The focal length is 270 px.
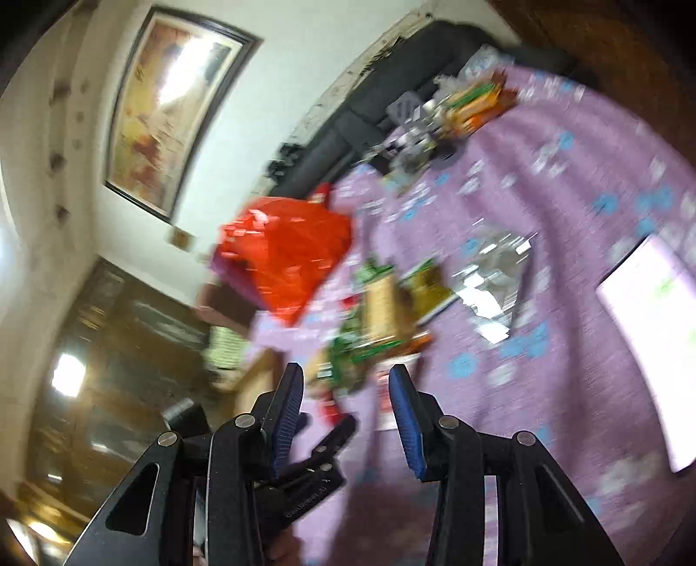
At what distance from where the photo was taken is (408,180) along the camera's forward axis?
0.426m

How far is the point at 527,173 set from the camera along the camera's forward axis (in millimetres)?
223

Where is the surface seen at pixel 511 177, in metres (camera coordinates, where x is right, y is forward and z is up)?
(0.194, 0.241, 0.142)

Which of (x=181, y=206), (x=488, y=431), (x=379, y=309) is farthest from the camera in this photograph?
(x=181, y=206)

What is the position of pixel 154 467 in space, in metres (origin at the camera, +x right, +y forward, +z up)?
(-0.054, 0.050, -0.048)

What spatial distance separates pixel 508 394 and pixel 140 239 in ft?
11.207

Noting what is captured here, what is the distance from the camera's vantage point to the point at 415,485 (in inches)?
7.47

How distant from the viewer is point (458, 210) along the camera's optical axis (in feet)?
0.994

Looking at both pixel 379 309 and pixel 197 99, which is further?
pixel 197 99

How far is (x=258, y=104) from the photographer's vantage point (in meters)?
1.358

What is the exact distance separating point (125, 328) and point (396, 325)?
3591 millimetres

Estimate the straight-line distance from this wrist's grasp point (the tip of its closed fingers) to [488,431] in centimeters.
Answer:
13.5

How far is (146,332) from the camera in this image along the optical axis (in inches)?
106.56

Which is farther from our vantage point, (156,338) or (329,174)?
(156,338)

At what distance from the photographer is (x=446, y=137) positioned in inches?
15.03

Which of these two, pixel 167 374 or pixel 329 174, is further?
pixel 167 374

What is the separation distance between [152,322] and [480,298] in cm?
369.8

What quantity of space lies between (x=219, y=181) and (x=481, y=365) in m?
2.252

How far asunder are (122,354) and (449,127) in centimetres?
360.0

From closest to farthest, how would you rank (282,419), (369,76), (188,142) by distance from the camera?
(282,419), (369,76), (188,142)

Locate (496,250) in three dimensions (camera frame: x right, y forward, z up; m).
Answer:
(0.137, 0.208, 0.044)

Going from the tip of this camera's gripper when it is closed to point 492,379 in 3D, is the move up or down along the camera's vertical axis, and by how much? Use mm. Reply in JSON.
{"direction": "down", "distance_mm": 28}

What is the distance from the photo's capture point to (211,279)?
1.521 meters

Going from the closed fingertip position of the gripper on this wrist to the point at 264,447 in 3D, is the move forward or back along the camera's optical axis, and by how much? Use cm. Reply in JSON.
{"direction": "back", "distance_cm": 6.0}

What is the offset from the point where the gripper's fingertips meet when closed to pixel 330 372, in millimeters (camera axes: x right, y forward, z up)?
(-16, 173, -48)

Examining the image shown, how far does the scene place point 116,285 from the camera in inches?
102.27

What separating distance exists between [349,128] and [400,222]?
122.0 centimetres
